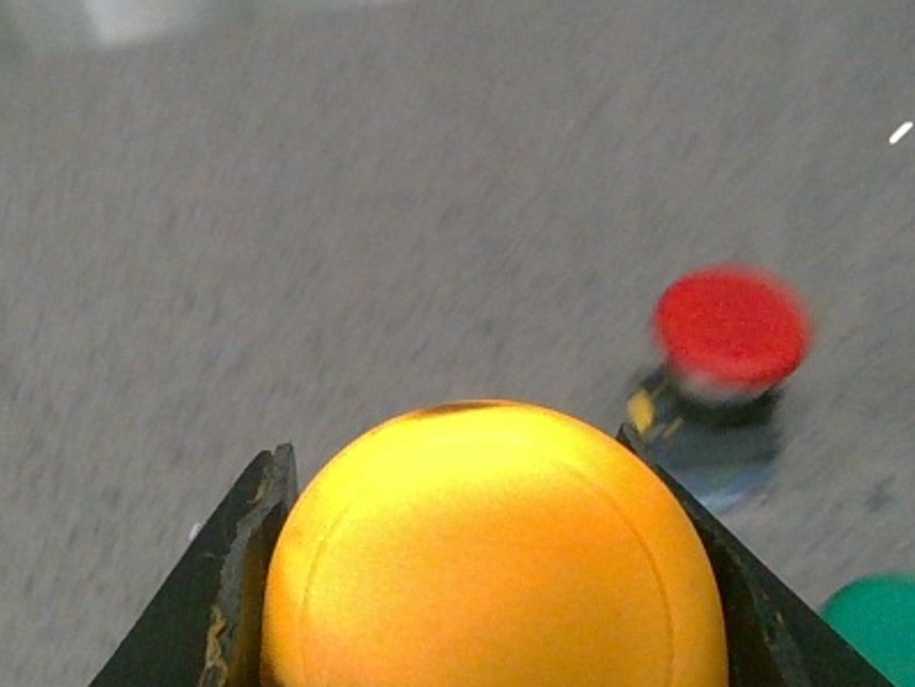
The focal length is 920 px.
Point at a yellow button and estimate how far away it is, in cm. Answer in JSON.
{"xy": [495, 635], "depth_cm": 7.1}
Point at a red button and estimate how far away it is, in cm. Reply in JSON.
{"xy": [729, 320], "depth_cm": 23.1}
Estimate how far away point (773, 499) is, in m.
0.276
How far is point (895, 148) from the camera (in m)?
0.374
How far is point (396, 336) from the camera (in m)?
0.346
